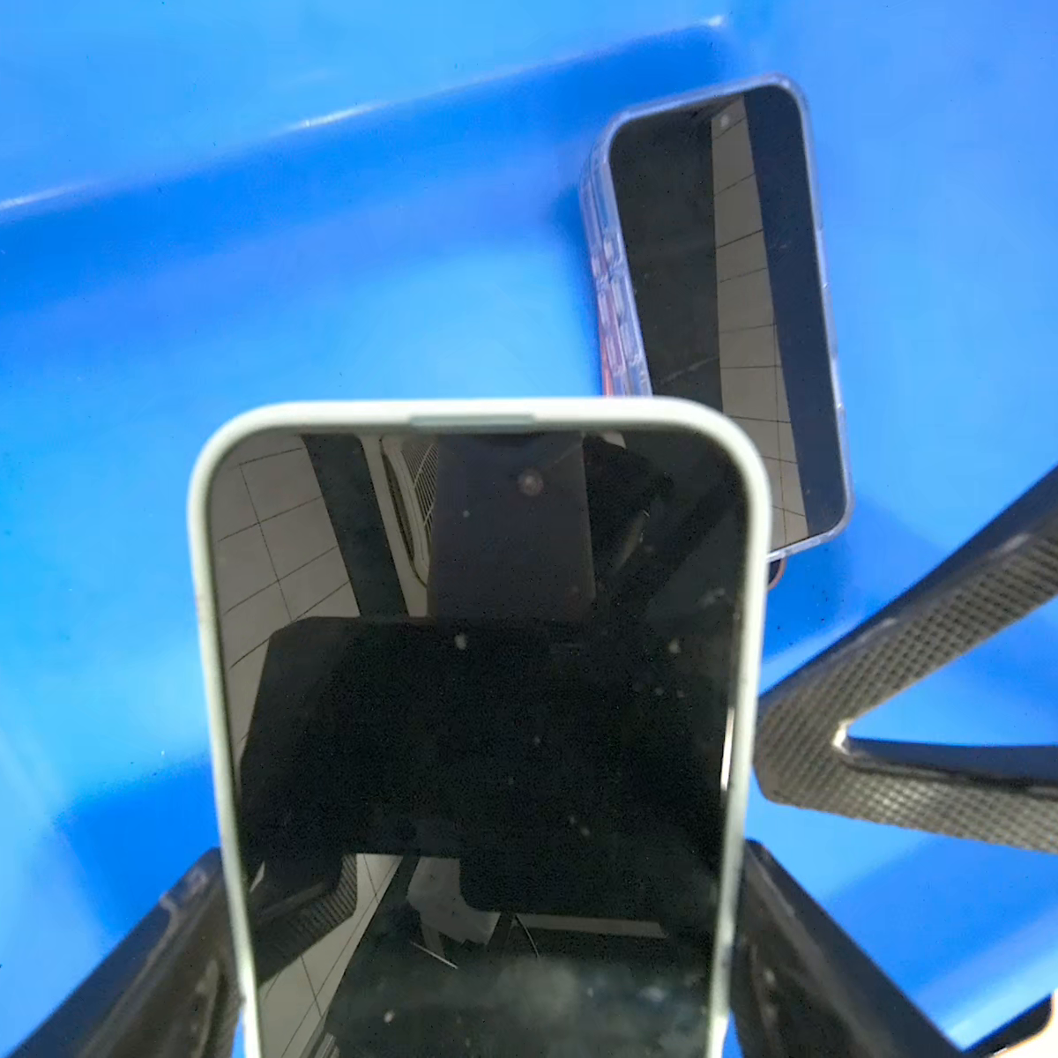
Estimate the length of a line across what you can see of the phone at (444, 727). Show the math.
True span ≈ 7.6 cm
Opposite edges: (211, 727), (753, 727)
Span in the image = 753 - 211 = 542 px
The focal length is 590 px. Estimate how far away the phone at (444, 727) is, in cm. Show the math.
Depth = focal length × true span / span in the image = 590 × 7.6 / 542 = 8.3 cm
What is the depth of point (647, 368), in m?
0.200
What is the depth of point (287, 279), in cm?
19.7
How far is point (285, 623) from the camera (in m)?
0.083
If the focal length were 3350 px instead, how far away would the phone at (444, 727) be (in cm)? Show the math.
Depth = focal length × true span / span in the image = 3350 × 7.6 / 542 = 47.0 cm
